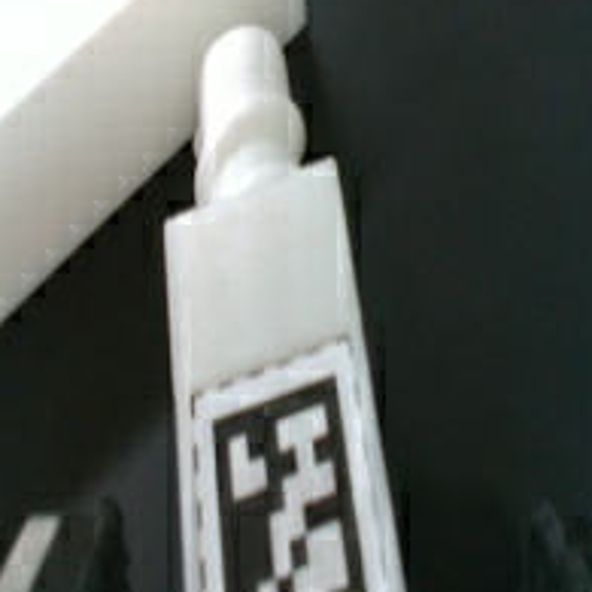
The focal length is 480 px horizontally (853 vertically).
Could you tell me how far apart point (308, 462) and point (28, 7) really are? -> About 75 millimetres.
Could you tell me how far apart point (411, 183) and point (232, 581) really are? -> About 70 millimetres.
Could you tell me how far apart point (353, 296) and point (520, 466) really are? -> About 46 millimetres.
Point (520, 466) and point (232, 581): which of them is farther from the lens? -> Point (520, 466).
Please tell me the depth of point (353, 296) as seen from the camera. -> About 77 millimetres.
Say the depth of point (28, 7). -> About 94 millimetres.
How far into the scene is point (411, 183), counting from the camera? -> About 115 millimetres.
